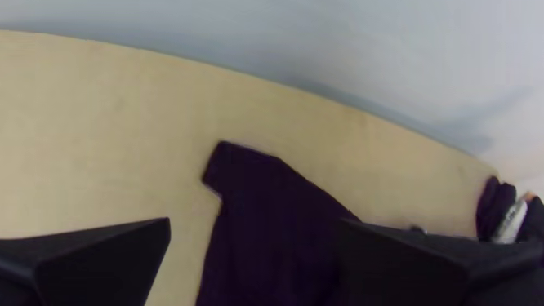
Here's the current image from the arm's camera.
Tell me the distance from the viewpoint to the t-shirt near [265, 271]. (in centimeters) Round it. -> 25
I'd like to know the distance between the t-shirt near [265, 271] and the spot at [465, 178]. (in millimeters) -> 479
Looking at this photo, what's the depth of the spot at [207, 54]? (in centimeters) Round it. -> 31
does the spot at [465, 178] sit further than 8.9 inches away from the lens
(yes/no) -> yes
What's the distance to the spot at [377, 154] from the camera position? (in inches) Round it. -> 15
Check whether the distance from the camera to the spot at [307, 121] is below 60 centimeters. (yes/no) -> yes
